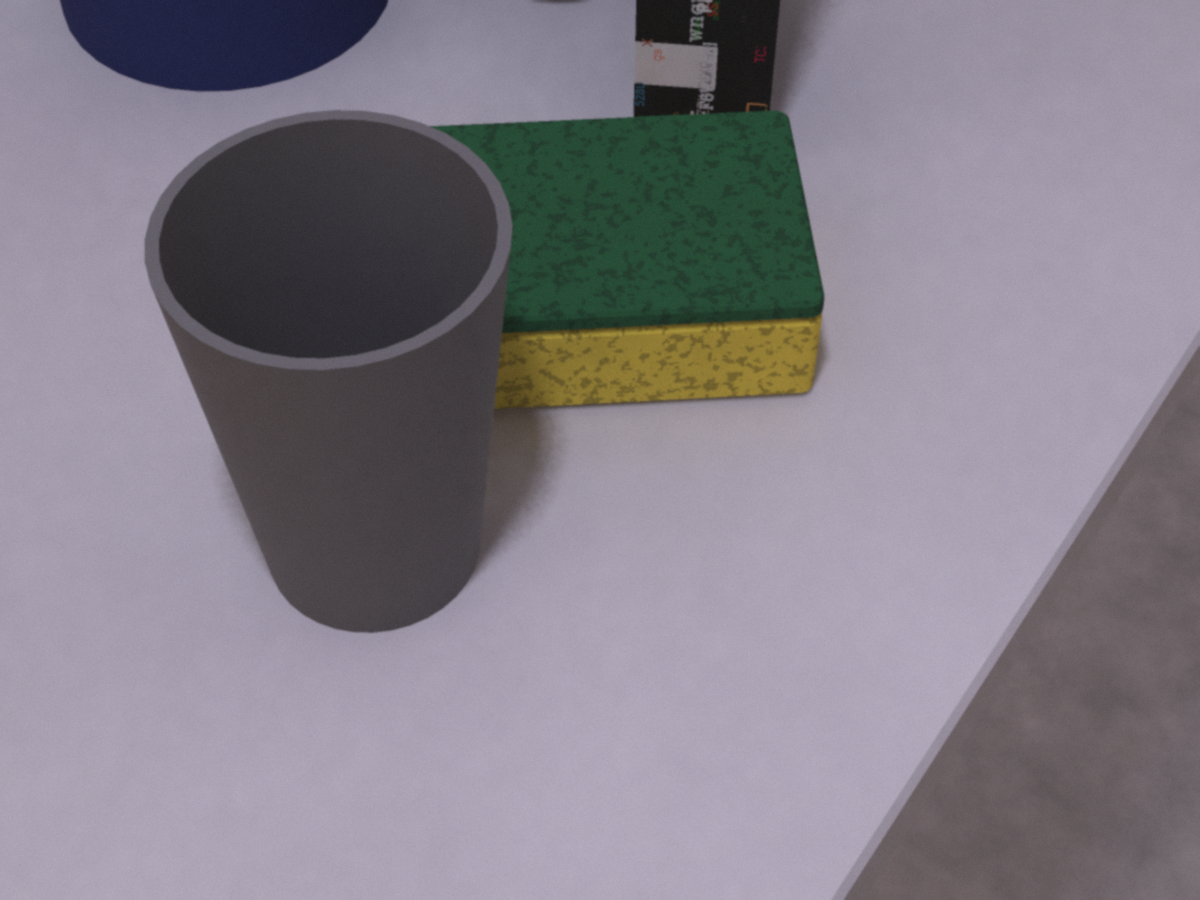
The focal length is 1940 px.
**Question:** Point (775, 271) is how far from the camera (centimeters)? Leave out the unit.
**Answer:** 50

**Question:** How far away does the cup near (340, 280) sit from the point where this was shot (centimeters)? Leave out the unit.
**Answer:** 46

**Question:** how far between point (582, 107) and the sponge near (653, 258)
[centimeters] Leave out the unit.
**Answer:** 11

